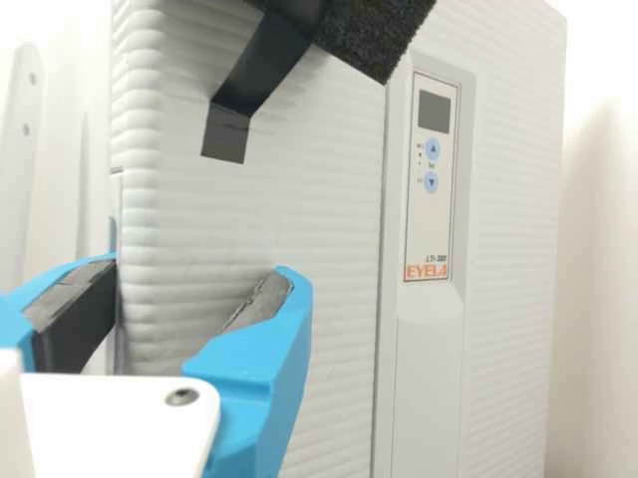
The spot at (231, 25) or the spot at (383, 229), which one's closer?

The spot at (231, 25) is in front.

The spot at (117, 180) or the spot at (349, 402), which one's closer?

The spot at (117, 180) is in front.

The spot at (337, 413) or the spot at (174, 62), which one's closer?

The spot at (174, 62) is in front.

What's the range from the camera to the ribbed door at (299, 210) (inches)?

5 inches from the camera.

